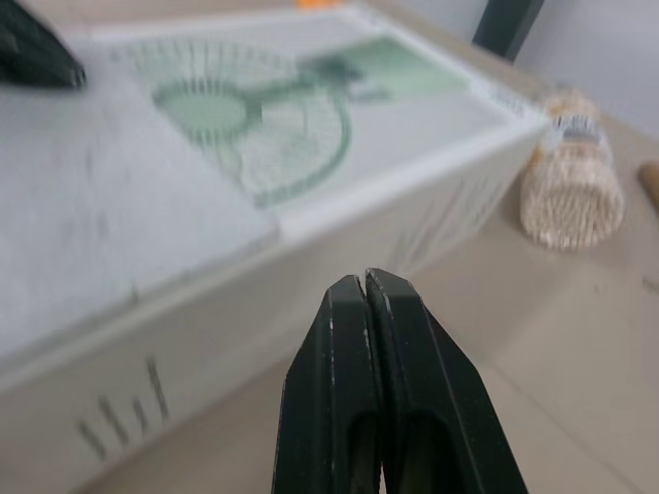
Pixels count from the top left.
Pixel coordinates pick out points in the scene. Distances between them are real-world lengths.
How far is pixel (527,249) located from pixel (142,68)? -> 24.4 centimetres
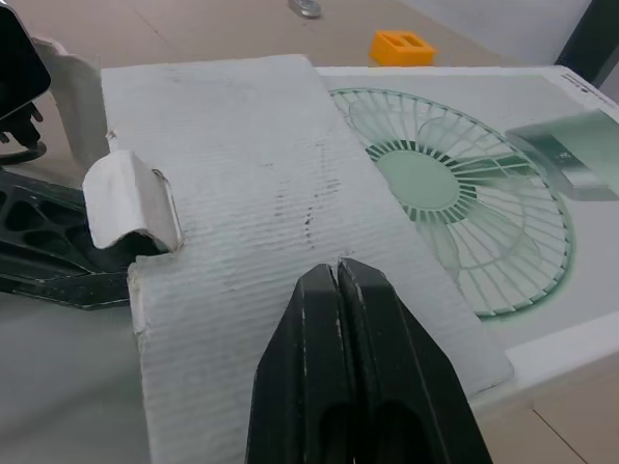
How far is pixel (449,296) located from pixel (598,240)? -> 7.4 centimetres
